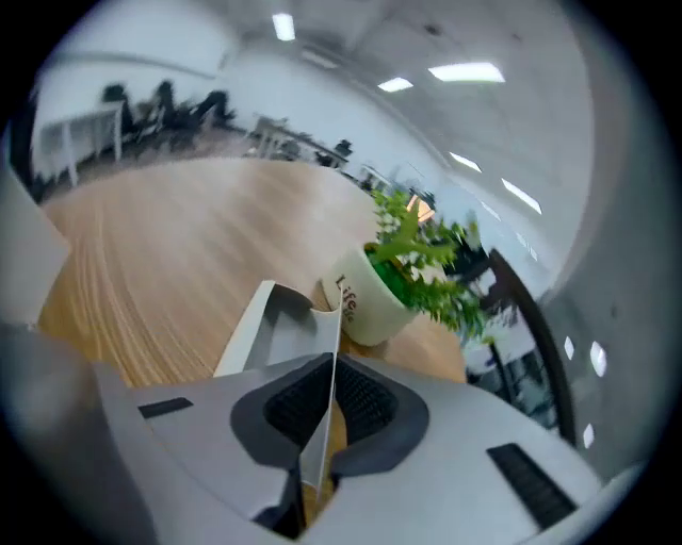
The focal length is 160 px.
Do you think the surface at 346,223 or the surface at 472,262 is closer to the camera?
the surface at 346,223
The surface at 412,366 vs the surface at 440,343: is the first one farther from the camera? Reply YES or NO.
NO
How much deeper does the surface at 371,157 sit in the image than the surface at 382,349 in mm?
4300mm
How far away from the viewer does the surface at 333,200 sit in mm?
524mm
